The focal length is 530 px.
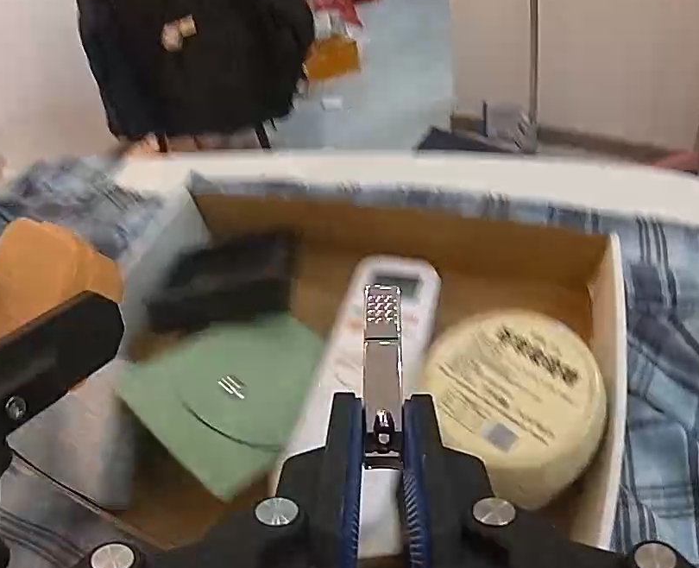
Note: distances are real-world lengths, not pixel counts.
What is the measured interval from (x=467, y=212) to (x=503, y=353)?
0.087 metres

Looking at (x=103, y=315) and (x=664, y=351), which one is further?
(x=664, y=351)

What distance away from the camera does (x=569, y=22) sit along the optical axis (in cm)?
123.1

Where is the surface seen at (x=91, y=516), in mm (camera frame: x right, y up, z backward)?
(-123, -111, -214)

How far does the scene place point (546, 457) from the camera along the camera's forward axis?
0.157 m

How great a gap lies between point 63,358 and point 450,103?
1.946 meters

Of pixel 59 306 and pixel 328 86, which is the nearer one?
pixel 59 306

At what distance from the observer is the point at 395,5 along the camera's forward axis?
2.753 m

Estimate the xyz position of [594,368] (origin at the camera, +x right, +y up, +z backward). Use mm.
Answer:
(87, -31, -174)

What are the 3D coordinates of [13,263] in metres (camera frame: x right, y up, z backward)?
(-0.097, 0.005, -0.131)

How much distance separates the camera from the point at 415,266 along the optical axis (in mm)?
263

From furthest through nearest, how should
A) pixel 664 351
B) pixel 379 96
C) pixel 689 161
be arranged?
1. pixel 379 96
2. pixel 689 161
3. pixel 664 351

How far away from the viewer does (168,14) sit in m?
1.196

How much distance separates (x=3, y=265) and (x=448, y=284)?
20.7cm

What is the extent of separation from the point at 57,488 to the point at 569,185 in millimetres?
348

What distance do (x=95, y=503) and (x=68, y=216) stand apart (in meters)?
0.254

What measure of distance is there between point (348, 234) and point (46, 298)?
18.4 cm

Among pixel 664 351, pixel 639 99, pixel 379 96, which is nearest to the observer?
pixel 664 351

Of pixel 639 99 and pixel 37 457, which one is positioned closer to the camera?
pixel 37 457

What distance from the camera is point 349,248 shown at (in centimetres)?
29.2

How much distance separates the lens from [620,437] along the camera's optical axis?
0.530 ft

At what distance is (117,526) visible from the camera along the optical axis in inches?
8.25

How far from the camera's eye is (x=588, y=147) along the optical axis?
147.1cm
